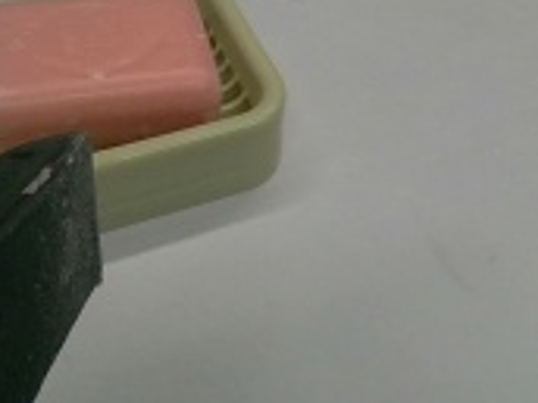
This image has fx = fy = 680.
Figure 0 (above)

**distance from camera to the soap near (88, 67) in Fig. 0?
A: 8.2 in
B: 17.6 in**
A

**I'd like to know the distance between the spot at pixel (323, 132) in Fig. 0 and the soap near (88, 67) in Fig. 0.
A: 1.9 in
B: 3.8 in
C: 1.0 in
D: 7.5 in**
B

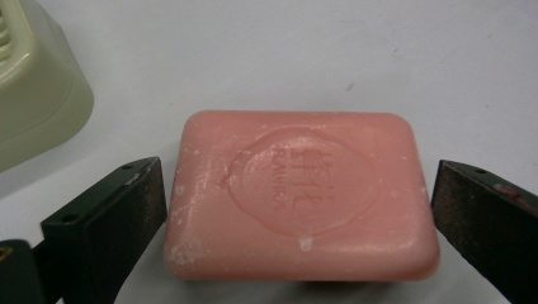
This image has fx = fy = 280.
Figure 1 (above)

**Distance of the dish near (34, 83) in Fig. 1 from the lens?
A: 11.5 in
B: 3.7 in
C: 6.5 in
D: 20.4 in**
B

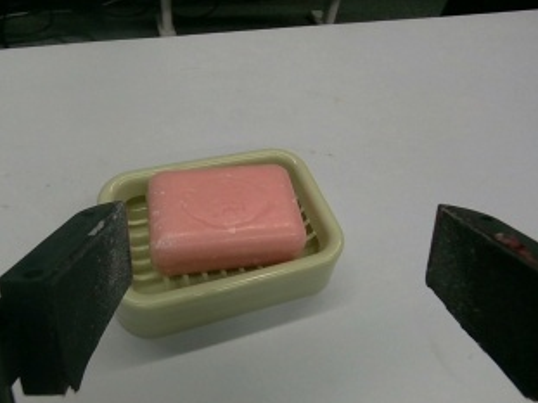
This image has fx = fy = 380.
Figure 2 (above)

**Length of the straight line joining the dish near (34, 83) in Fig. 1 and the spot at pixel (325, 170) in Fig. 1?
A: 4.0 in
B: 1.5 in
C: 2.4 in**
A

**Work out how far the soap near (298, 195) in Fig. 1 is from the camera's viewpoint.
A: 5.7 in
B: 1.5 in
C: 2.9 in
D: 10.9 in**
C

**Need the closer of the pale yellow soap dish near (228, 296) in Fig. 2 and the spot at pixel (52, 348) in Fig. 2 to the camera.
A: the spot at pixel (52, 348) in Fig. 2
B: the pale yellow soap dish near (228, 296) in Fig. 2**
A

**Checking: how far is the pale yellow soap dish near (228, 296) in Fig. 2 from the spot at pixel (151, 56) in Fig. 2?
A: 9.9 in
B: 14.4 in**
A

